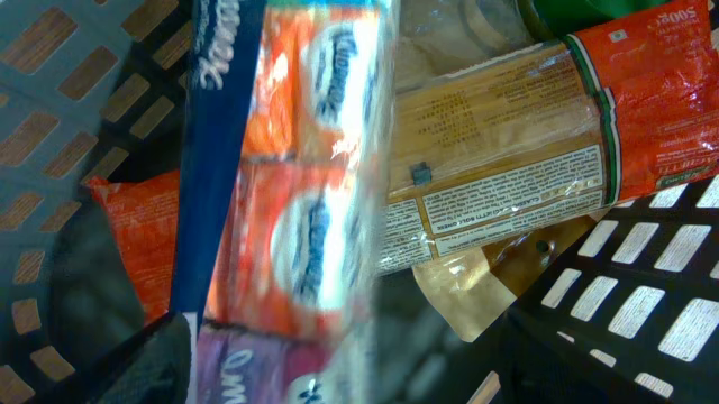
Question: What distance separates point 265,288 from the camera?
[a] 11.5 cm [b] 21.3 cm
Answer: [a]

Question: What's nearer the camera in this picture, point 422,317 or point 697,20?
[a] point 697,20 [b] point 422,317
Answer: [a]

Question: Point 226,183 — depth?
[a] 6.5 cm [b] 18.9 cm [c] 11.1 cm
Answer: [c]

Question: I'd like the distance from the camera to point 460,299.
[a] 36.3 cm [b] 11.8 cm [c] 20.7 cm [d] 63.8 cm
Answer: [c]

Question: Estimate how far point 697,20 lies from point 489,296 in the physical scene.
[a] 7.3 cm [b] 15.3 cm
Answer: [b]

Question: What's the depth of point 480,60 in this frame?
[a] 77.9 cm [b] 37.4 cm [c] 17.9 cm [d] 162.3 cm
Answer: [c]

Question: Between point 460,299 and point 422,317, what's the distance?
[a] 2.7 cm [b] 5.5 cm
Answer: [a]

